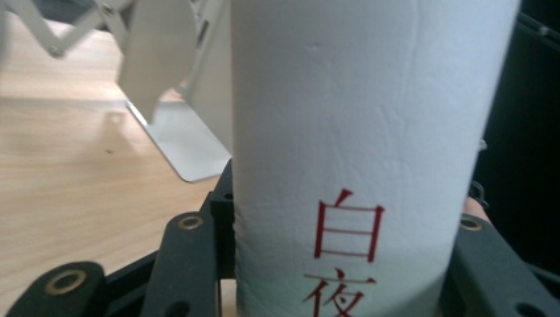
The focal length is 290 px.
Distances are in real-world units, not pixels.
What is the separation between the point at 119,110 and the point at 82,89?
44 mm

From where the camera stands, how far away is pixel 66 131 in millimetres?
263

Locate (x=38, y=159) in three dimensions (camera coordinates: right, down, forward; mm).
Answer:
(-195, 0, 230)

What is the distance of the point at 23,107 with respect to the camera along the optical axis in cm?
25.7

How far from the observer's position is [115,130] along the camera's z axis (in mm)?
297

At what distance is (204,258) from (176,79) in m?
0.23

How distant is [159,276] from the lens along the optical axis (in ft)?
0.18

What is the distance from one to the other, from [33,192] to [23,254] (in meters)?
0.05

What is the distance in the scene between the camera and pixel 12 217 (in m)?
0.19

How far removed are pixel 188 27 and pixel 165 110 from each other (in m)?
0.15

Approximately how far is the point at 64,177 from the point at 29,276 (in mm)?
83

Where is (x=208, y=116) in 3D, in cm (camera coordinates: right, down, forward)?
(-9.5, -5.5, 37.8)

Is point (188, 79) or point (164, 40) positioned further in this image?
point (188, 79)

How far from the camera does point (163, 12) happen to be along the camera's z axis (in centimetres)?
23.7

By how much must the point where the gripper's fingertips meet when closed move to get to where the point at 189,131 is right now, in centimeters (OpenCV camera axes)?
(-12.3, -4.2, 24.4)

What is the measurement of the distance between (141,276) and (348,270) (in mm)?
48

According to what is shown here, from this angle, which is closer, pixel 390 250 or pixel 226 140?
pixel 390 250

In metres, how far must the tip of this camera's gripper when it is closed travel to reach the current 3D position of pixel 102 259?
0.17

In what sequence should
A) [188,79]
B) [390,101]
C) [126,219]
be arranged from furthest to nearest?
[188,79]
[126,219]
[390,101]

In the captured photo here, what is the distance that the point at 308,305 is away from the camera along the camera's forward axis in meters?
0.07

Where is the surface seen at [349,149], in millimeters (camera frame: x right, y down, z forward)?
(13, -2, 54)

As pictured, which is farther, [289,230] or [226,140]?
[226,140]

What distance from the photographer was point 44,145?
24.0cm

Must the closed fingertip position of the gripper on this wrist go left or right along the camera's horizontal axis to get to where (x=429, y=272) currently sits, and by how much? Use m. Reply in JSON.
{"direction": "right", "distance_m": 0.024}

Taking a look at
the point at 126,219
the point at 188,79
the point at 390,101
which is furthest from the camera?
the point at 188,79

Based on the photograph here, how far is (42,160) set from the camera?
0.23 m

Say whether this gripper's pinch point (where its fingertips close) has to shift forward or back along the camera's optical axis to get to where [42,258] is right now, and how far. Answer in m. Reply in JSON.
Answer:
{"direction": "forward", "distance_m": 0.071}
